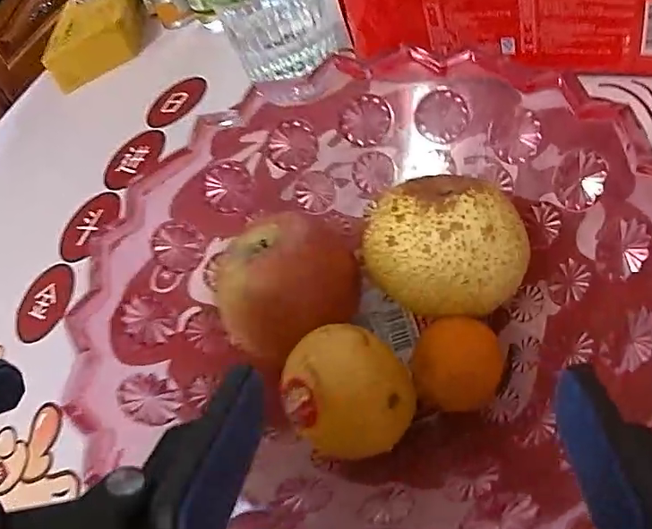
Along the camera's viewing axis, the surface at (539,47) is 315 millimeters out.
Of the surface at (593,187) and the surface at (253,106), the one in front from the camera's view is the surface at (593,187).
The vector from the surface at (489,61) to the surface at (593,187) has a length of 86 millimeters.
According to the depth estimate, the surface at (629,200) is 205 millimeters from the camera.
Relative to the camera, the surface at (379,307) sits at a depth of 271 millimeters.
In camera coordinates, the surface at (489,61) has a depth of 256 millimeters.
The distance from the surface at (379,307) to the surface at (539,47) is 200 millimeters.
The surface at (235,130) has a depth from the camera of 296 millimeters.
